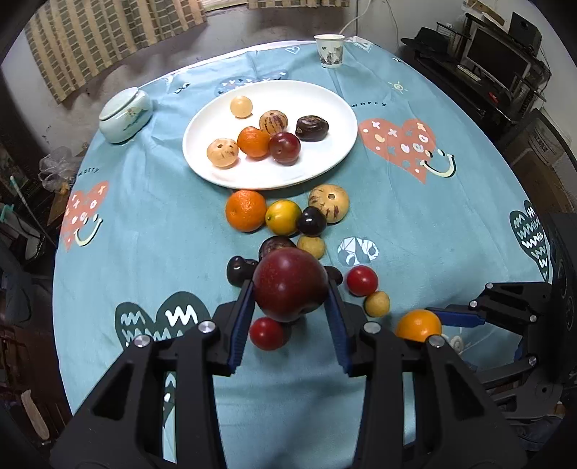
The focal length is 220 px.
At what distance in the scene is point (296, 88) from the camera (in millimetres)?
336

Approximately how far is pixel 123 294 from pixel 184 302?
9.8 cm

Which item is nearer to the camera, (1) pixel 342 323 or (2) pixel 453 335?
(1) pixel 342 323

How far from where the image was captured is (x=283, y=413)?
0.520 ft

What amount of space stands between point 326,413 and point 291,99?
446 mm

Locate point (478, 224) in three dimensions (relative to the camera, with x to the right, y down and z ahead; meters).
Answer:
(0.274, -0.006, 0.233)

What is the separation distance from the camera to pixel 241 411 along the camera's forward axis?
0.526 ft

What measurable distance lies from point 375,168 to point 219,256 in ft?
0.752

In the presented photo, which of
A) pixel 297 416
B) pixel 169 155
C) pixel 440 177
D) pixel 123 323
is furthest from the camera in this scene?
pixel 169 155

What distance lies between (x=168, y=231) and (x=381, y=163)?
11.72 inches

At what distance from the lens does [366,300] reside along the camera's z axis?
19.9 centimetres

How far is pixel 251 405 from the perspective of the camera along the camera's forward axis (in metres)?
0.163

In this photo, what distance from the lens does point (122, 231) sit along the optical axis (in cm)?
25.5

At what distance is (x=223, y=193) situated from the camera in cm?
27.0

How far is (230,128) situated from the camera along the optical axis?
1.060ft

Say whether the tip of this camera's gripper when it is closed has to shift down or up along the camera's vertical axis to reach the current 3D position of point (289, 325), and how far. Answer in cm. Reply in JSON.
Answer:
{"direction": "down", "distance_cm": 5.9}

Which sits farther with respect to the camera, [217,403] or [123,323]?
[123,323]

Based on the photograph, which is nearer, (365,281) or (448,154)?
(365,281)

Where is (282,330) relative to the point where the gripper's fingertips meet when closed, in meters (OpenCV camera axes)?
(-0.005, 0.058, 0.057)

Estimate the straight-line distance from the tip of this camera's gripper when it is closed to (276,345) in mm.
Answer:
87

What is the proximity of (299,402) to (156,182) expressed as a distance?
13.37 inches

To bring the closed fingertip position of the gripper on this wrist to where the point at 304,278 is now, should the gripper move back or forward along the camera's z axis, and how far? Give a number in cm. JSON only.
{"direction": "back", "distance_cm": 2.3}

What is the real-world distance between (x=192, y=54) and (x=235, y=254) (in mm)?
1091

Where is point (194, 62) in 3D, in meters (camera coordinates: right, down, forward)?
(-0.464, -0.823, 0.796)

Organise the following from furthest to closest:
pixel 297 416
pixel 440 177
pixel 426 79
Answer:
pixel 426 79, pixel 440 177, pixel 297 416

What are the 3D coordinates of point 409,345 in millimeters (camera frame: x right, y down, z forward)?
(46, 44, 66)

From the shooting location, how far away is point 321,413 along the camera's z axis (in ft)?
0.514
